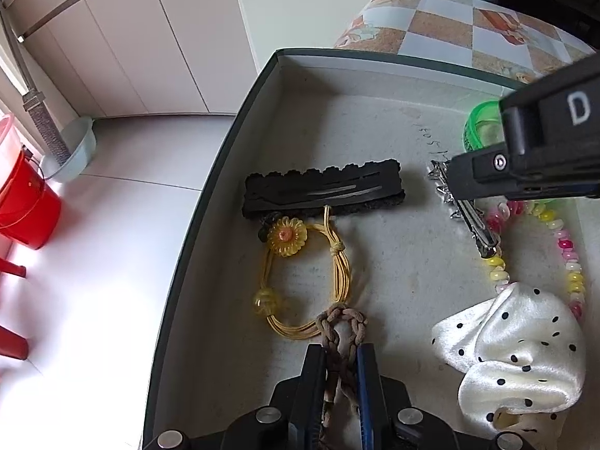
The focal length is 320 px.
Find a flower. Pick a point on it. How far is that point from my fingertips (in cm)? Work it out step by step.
Where the fingertips would meet: pixel (343, 354), depth ≈ 13.1 cm
Flower: pixel (287, 236), depth ≈ 14.2 cm
Forward = object depth - fingertip depth = 14.2 - 13.1 = 1.1 cm
Right of the fingertips ≈ -2.5 cm
Down from the fingertips ≈ -5.0 cm
Distance = √(forward² + right² + down²) = √(1.1² + (-2.5)² + (-5.0)²) = 5.7 cm
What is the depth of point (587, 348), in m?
0.128
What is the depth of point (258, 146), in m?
0.164
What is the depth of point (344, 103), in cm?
18.6
